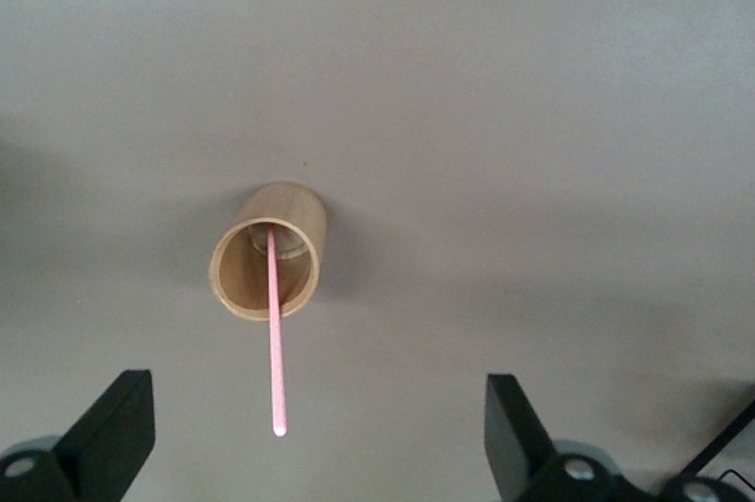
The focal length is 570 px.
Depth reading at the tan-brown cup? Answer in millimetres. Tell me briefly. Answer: The camera is 449 millimetres from the tan-brown cup.
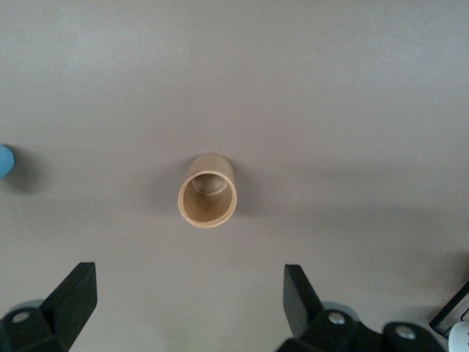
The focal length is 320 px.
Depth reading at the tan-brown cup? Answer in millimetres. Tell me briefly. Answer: The camera is 548 millimetres from the tan-brown cup.
